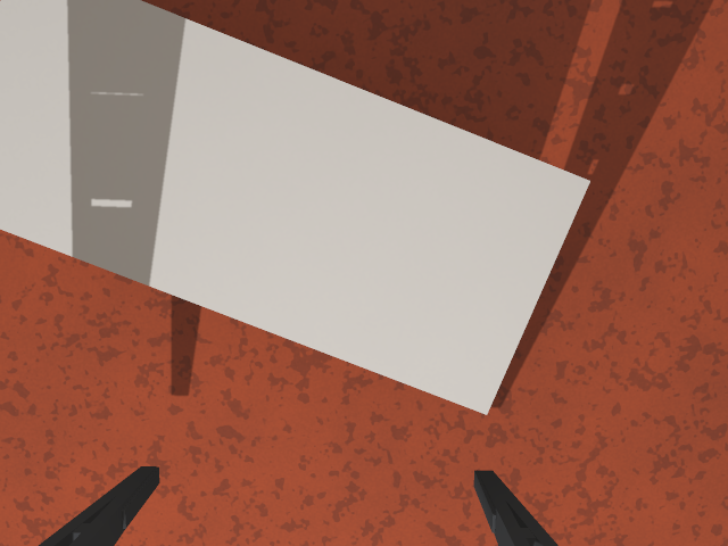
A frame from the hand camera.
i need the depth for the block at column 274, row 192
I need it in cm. 8.4cm
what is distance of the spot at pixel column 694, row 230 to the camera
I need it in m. 0.115m
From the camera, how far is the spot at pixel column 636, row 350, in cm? 11.9cm
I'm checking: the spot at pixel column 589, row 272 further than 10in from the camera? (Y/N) N
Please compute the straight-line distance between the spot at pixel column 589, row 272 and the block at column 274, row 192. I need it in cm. 7.9cm
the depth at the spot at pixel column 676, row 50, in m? 0.110m
